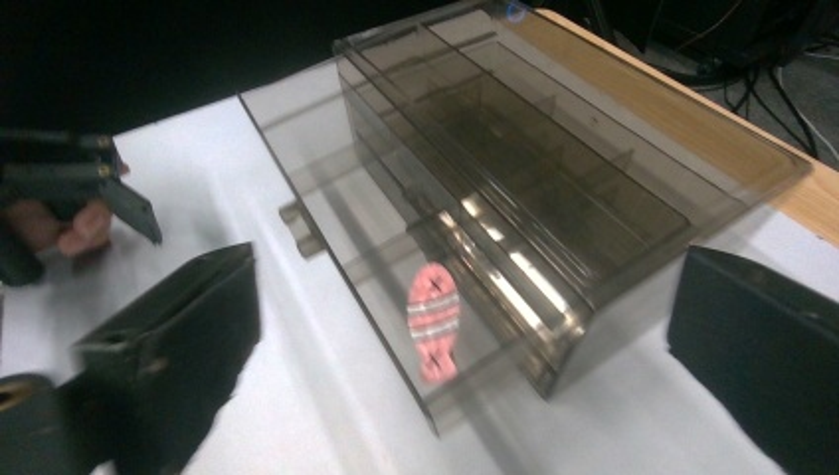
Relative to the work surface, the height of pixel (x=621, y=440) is 0.0 cm.
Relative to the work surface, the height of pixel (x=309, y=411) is 0.0 cm.
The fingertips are 15.1 cm off the work surface.
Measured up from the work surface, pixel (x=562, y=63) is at 7.7 cm.
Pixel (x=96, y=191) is 8.3 cm above the work surface.
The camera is 24.5 cm above the work surface.
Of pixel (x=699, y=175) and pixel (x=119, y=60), pixel (x=119, y=60) is lower.
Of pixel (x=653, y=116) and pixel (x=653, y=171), pixel (x=653, y=171) is lower.
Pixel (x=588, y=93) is 7.1 cm above the work surface.
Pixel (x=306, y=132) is 5.3 cm above the work surface.
